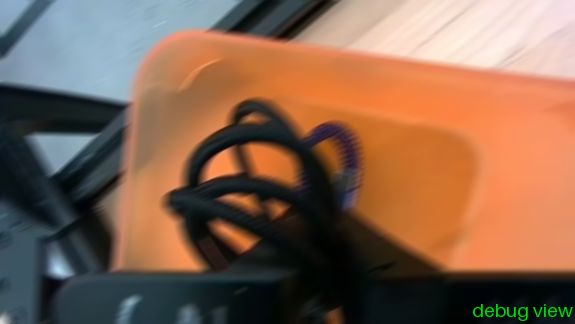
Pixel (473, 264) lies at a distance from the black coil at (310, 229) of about 86 millimetres.
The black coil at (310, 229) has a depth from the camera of 84 millimetres.
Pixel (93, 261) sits 159 millimetres from the camera.
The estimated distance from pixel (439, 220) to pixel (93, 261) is 179 millimetres.
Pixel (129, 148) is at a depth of 83 millimetres.
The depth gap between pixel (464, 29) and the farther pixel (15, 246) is 47 millimetres.
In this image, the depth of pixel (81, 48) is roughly 1163 millimetres.
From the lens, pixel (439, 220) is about 126 millimetres away.
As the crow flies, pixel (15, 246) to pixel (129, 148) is 146 millimetres.
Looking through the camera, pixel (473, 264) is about 124 millimetres away.
